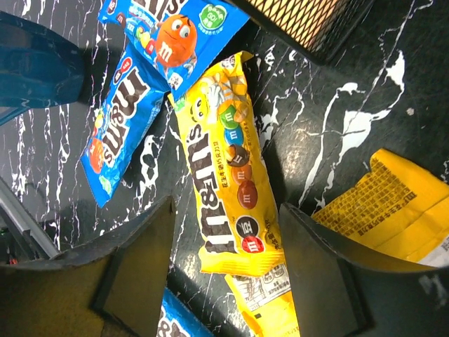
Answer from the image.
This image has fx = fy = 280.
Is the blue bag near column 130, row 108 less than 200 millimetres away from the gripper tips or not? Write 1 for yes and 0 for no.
1
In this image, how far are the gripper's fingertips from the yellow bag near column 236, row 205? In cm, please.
0.7
